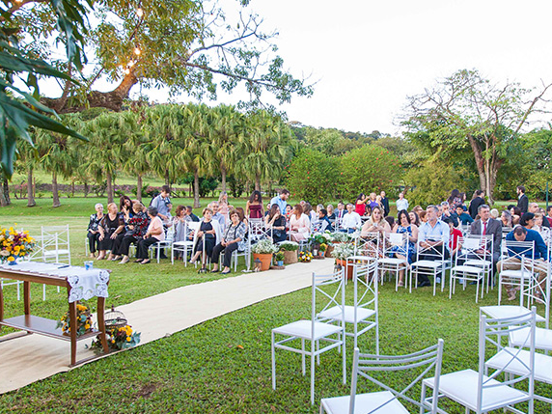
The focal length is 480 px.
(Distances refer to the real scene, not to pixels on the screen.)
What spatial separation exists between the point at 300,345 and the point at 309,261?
606cm

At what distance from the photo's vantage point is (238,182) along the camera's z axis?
31432 millimetres

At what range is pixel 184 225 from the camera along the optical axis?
10918 millimetres

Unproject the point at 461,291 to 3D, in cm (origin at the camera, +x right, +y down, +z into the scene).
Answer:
(307, 140, 763)

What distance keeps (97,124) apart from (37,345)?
23456mm

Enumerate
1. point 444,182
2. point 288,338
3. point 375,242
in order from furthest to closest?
point 444,182, point 375,242, point 288,338

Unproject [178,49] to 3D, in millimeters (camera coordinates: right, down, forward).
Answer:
(-1099, -1787, 5846)

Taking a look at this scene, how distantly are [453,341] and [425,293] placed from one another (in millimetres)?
2547

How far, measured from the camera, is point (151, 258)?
37.5ft

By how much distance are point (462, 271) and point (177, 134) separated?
23502mm

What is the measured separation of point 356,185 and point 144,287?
26480 mm

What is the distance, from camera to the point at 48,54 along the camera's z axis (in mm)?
5709

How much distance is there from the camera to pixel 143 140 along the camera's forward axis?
95.0ft

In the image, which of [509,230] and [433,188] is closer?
[509,230]

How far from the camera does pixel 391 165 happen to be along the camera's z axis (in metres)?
33.2

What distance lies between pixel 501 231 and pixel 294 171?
27.1 metres

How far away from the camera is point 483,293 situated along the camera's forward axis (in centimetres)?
736

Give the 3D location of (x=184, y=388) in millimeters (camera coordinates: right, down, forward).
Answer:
(-746, 1506, 3979)

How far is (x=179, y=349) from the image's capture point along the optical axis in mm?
4940

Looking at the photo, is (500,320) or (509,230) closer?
(500,320)

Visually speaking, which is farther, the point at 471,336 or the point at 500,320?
the point at 471,336

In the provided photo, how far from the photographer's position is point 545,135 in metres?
29.1

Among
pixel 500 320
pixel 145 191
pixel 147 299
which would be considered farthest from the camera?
pixel 145 191
